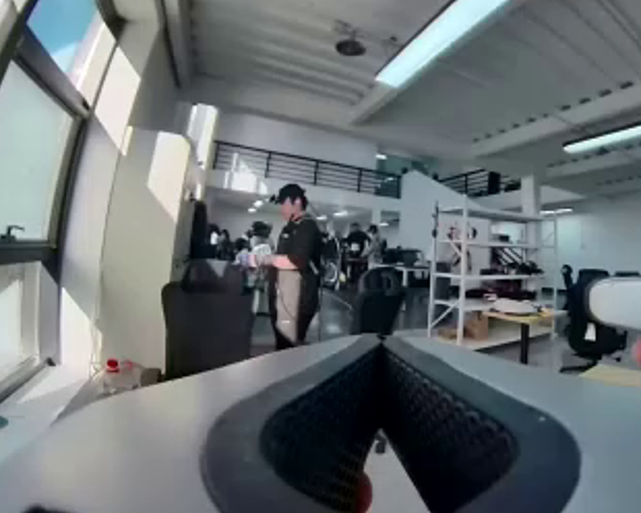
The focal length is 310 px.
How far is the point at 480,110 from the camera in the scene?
9.521 ft

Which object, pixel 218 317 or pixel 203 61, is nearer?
pixel 218 317

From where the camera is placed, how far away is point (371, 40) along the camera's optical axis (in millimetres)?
1986

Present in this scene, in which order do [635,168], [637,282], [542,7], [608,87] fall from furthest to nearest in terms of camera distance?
1. [635,168]
2. [608,87]
3. [542,7]
4. [637,282]

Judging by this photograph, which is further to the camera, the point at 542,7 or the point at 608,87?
the point at 608,87

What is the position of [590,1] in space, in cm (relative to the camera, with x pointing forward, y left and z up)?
(105.0, -163.2, 151.4)

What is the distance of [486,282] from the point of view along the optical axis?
402.3 cm

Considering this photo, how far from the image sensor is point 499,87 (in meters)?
2.338

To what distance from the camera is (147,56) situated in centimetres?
166.9

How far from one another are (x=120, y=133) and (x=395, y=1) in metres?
1.910

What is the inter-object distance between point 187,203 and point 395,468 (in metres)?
2.039

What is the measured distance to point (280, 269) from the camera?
219.0 centimetres

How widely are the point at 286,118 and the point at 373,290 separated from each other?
2.284 metres

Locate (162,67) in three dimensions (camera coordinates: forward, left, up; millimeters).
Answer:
(2026, 1264, 1358)

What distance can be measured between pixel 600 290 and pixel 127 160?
212.9cm

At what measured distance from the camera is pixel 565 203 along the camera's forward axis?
4.306 m

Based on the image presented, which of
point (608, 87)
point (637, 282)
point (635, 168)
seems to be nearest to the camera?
point (637, 282)

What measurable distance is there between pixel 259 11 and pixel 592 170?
4.858 metres

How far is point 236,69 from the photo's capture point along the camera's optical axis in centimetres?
267.5

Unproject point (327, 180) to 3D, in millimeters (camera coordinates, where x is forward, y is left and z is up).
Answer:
(4983, -100, 1216)

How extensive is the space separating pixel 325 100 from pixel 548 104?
245.0cm

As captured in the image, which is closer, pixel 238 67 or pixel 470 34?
pixel 470 34

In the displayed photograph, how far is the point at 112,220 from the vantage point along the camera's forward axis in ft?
5.621
